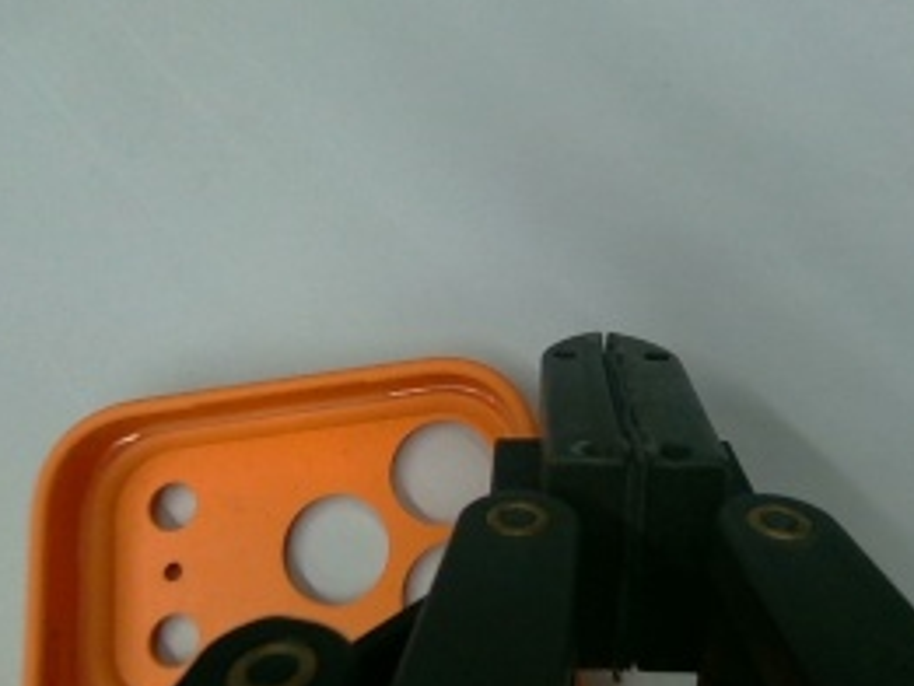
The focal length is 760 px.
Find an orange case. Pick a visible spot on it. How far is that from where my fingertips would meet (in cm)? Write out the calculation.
Where the fingertips would meet: pixel (588, 383), depth ≈ 11.2 cm
Orange case: pixel (222, 533), depth ≈ 12.5 cm
Ahead = object depth - fingertip depth = 12.5 - 11.2 = 1.3 cm
Right of the fingertips ≈ -5.9 cm
Down from the fingertips ≈ 2.6 cm
Straight-line distance = √(ahead² + right² + down²) = √(1.3² + (-5.9)² + 2.6²) = 6.6 cm
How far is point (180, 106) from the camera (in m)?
0.153
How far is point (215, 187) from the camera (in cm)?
14.7
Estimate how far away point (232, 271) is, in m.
0.141
